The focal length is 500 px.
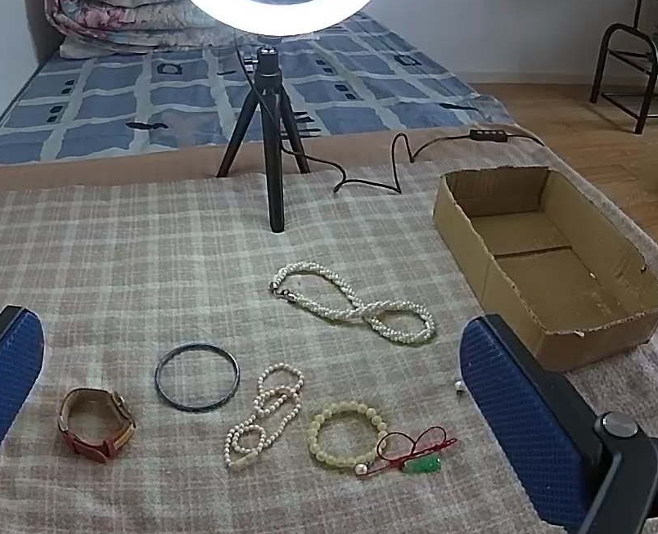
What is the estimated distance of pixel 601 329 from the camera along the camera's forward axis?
37.9cm

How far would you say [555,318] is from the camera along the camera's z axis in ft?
1.529

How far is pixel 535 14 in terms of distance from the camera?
186.1 cm

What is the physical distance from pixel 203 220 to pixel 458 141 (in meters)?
0.435

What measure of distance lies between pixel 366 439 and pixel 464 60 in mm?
1909

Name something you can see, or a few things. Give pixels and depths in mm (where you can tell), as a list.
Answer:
- dark bangle [196, 377]
- red cord [413, 450]
- tiny earring [460, 385]
- thin pearl string [266, 416]
- checked blanket [82, 244]: 510 mm
- pale bead bracelet [348, 433]

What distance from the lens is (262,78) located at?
1.740ft

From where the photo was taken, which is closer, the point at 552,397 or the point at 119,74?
the point at 552,397

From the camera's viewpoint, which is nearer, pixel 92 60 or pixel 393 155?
pixel 393 155

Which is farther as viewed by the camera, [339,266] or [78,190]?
[78,190]

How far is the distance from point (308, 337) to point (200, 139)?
44.4cm

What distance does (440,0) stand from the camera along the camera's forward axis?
5.682ft

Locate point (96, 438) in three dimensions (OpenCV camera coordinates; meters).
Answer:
(-0.169, 0.139, 0.342)

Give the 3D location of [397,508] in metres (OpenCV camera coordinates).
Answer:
(0.053, 0.172, 0.327)

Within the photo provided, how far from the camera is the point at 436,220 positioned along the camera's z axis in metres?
0.581

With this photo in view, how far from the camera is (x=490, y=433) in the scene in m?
0.377

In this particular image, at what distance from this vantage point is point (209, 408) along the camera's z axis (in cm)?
37.9

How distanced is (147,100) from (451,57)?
1.443 m
